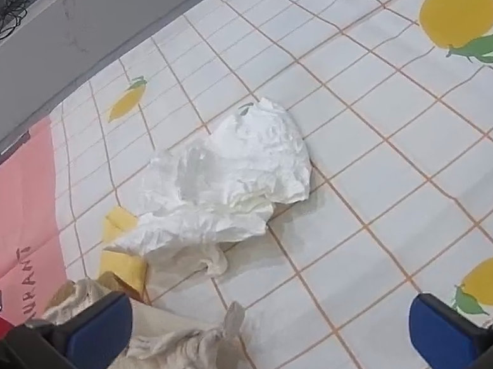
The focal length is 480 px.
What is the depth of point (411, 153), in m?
0.290
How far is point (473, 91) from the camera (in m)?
0.299
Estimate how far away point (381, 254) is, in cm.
25.5
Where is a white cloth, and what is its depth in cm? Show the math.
Position in the image: (211, 191)
Endpoints: (141, 256), (293, 120)
Size in pixels = √((293 - 141)² + (256 - 120)²) = 204 px
True size ≈ 14.4 cm
Distance = focal length × true size / size in pixels = 480 × 14.4 / 204 = 33.9 cm
